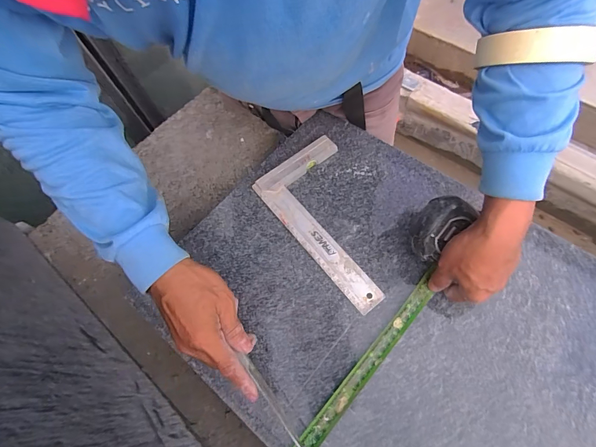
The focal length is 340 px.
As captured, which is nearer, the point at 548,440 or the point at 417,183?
the point at 548,440

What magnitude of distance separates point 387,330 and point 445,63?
1.62 metres

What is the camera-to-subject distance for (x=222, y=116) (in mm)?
659

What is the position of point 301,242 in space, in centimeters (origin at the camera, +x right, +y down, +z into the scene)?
(0.6, 2.6, 47.4)

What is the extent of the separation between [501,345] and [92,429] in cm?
42.4

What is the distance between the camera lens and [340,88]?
427 mm

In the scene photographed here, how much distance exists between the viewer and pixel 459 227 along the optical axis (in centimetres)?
37.1

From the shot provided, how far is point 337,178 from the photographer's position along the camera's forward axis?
519 millimetres

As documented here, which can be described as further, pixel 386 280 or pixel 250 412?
pixel 386 280

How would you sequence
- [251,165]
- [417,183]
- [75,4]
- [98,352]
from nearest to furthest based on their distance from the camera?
1. [75,4]
2. [98,352]
3. [417,183]
4. [251,165]

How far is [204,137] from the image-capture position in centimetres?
64.6

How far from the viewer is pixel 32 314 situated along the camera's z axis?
38.3cm

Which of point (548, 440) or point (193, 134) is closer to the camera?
point (548, 440)

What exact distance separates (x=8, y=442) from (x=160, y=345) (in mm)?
266

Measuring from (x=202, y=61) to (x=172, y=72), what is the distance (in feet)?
3.01

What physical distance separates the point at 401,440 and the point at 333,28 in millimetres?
415

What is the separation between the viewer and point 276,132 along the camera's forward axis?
0.62 metres

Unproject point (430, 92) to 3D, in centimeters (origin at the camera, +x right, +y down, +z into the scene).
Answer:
(52.7, -51.8, 130.0)

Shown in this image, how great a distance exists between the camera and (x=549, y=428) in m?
0.34

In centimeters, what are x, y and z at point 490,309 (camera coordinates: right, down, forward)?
(24.1, 10.7, 40.3)

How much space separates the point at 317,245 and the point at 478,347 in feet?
0.77

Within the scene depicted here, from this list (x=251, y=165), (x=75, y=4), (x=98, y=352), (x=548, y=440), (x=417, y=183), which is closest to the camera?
(x=75, y=4)

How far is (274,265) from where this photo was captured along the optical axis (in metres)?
0.47
